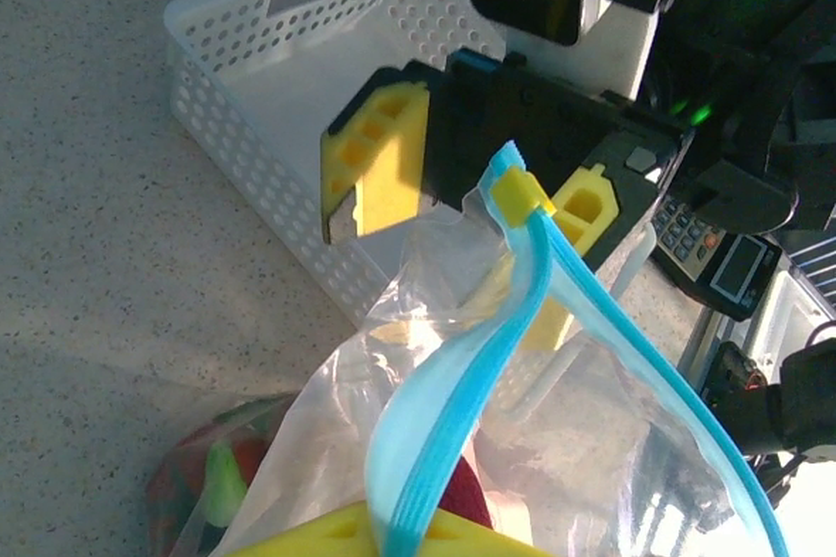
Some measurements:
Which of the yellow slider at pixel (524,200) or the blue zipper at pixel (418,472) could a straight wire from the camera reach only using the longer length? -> the yellow slider
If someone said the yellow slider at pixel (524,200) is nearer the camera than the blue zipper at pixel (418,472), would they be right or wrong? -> wrong
